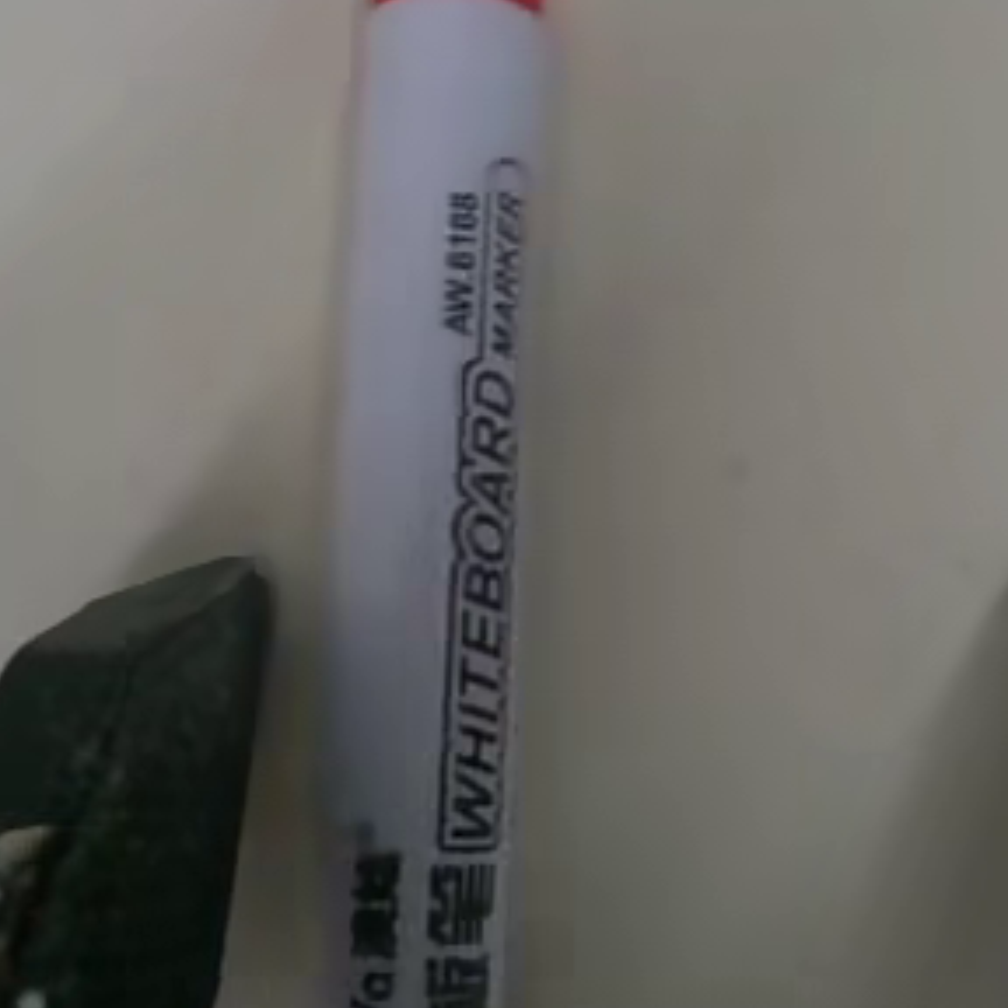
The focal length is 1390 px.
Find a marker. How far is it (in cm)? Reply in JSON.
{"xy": [421, 593], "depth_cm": 9.5}
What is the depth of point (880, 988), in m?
0.101
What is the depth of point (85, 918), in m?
0.066
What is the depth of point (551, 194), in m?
0.109
